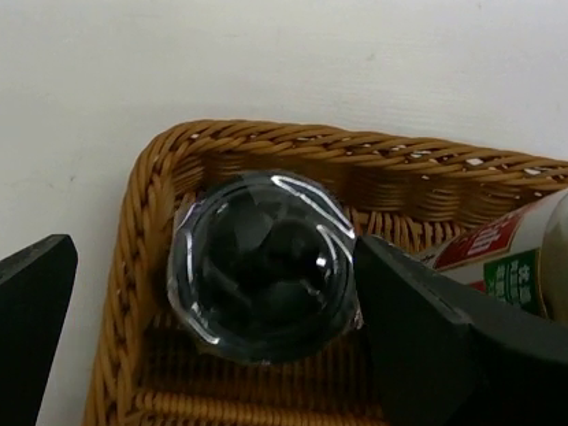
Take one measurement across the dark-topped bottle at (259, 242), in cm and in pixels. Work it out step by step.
True size ≈ 6.1 cm
Edges: (255, 171), (268, 365)
Apparent size = √((268 − 255)² + (365 − 171)²) = 194 px
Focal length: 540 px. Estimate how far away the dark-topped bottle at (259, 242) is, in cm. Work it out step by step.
Distance = focal length × true size ÷ apparent size = 540 × 6.1 ÷ 194 = 17.0 cm
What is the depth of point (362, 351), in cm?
27.2
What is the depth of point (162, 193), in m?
0.24
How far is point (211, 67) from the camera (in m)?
0.32
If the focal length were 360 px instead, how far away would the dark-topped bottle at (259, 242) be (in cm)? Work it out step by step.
Distance = focal length × true size ÷ apparent size = 360 × 6.1 ÷ 194 = 11.3 cm
